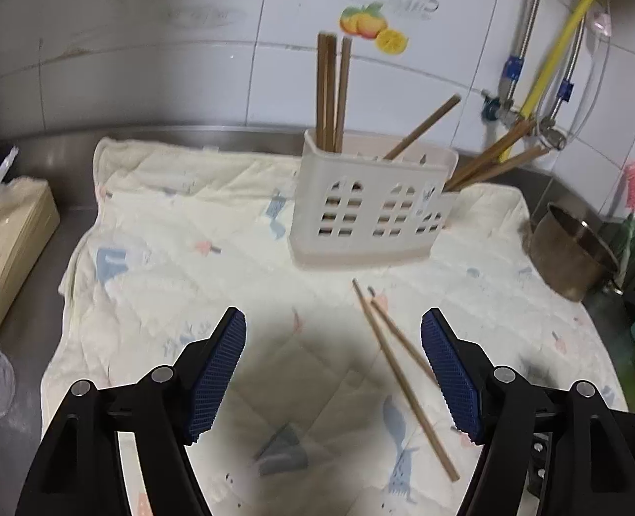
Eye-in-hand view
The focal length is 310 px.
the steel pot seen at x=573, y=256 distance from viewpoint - 344 mm
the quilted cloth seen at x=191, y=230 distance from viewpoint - 356 mm
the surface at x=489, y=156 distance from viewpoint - 292 mm
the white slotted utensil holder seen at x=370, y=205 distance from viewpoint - 308 mm
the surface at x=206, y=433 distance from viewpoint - 197 mm
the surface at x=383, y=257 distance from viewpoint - 369 mm
